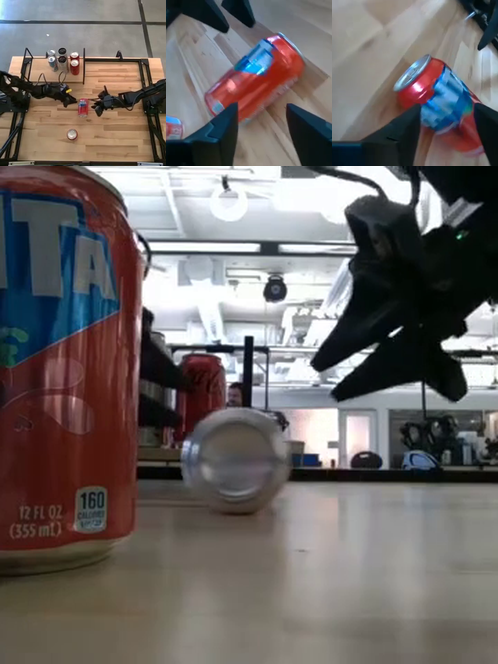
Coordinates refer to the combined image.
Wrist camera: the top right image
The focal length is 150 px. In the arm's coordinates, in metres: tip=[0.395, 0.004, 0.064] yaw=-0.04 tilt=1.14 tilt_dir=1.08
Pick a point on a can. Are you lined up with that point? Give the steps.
Can: at (441, 107)
Spot straight below the gripper: (395, 133)
Gap right in the image: about 0.014 m
Gap up in the image: about 0.015 m
Image right, in the arm's axes = (cos(yaw), sin(yaw)) = (cos(-0.04), sin(-0.04)) = (0.999, -0.040)
Image up, in the arm's axes = (-sin(yaw), cos(yaw)) = (0.040, 0.999)
Move = gap right * image right + gap up * image up = 0.014 * (0.999, -0.040) + 0.015 * (0.040, 0.999) = (0.015, 0.014) m
New position = tip + move = (0.395, 0.004) + (0.015, 0.014) = (0.410, 0.018) m
Length of the move = sqrt(0.015^2 + 0.014^2) = 0.021 m
Lined up (within 0.02 m)? 0.021 >= 0.02, so no
